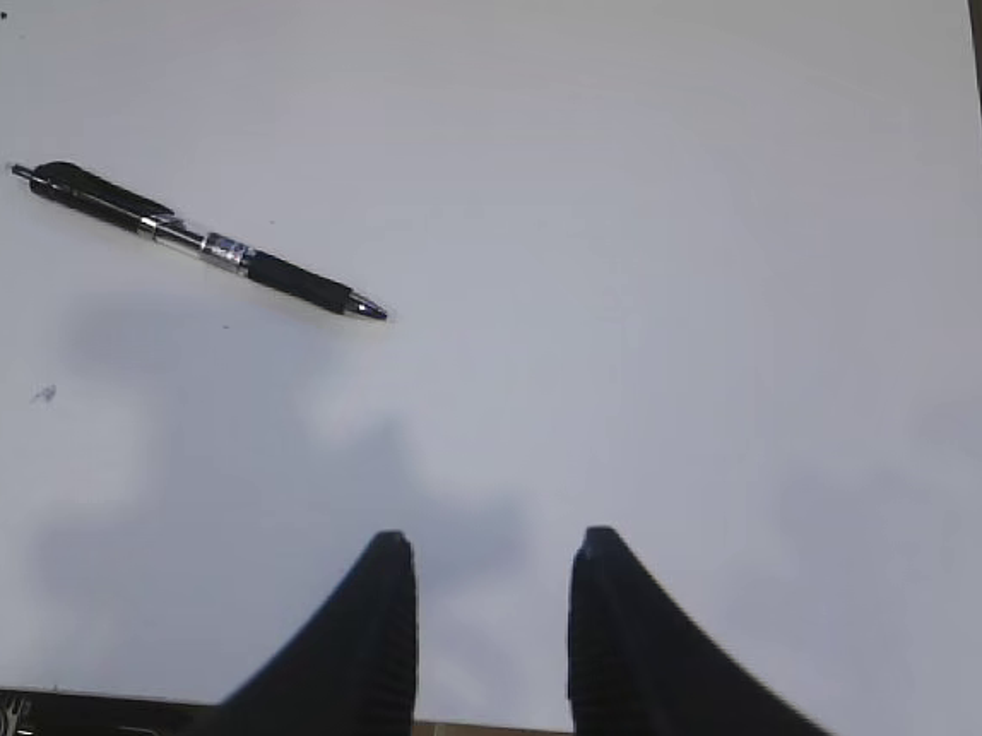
Query: In the wrist image, what vertical offset does the pen near (59, 180) have from the end effector's pointing axis? Give it in cm. Leave out the unit. Count down as positive.
Result: -1.1
Query: In the direction the fingers point, how far is the pen near (59, 180) ahead of the jaws? Give it in cm. Leave out the unit.
Result: 21.8
Query: I need to line up with the pen near (59, 180). How far sideways? Give it in cm. Leave out the unit. Positive means right.
Result: -15.4
